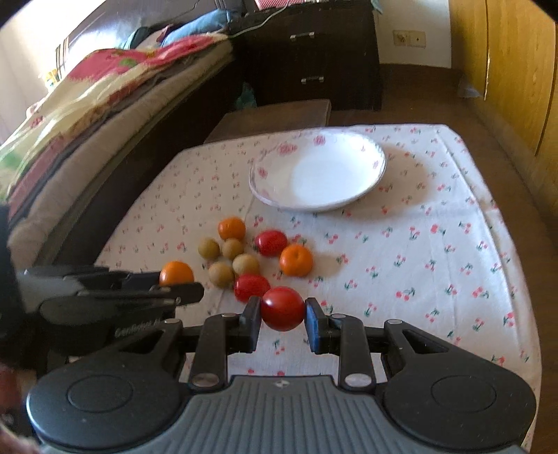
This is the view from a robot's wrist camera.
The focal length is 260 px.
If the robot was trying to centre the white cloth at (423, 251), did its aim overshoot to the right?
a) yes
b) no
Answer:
b
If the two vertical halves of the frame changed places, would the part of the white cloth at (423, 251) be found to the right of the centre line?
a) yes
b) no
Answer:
b
